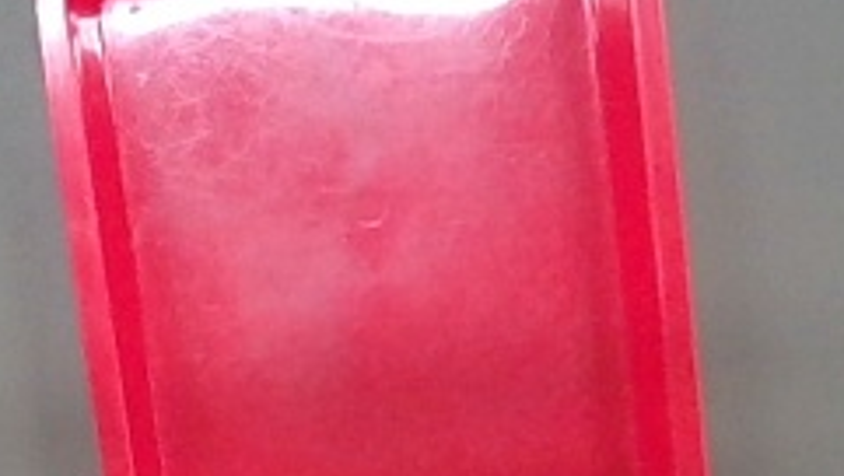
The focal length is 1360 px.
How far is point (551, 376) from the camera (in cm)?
61.9
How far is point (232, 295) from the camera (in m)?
0.616
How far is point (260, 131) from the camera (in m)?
0.607
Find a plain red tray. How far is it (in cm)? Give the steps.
Position in the image: (365, 120)
Endpoints: (82, 306), (679, 229)
Size in the image = sqrt((679 - 82)**2 + (306 - 229)**2) = 602 px
Physical size ~ 26.1 cm
Distance from the camera = focal length * physical size / size in the image = 1360 * 26.1 / 602 = 59.0 cm
